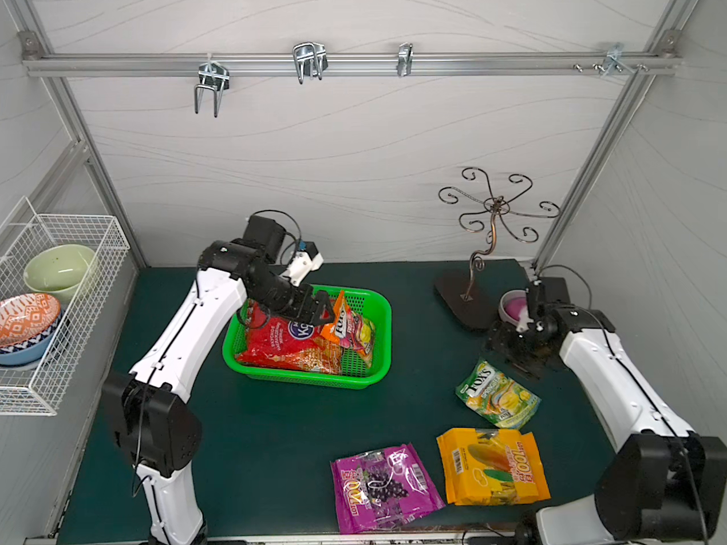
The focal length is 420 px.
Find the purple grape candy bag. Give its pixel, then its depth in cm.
(384, 490), 78.5 cm
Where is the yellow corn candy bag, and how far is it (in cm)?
(483, 466), 81.0 cm
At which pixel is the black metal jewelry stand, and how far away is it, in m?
(461, 292), 1.133 m
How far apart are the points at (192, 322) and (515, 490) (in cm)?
66.4
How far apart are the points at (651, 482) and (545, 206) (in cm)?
63.0
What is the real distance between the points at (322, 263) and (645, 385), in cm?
51.3
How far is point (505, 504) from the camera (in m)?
0.79
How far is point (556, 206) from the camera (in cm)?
90.1
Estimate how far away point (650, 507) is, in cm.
43.9
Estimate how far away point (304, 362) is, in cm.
94.1
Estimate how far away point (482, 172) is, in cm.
97.2
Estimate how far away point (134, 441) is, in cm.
50.4
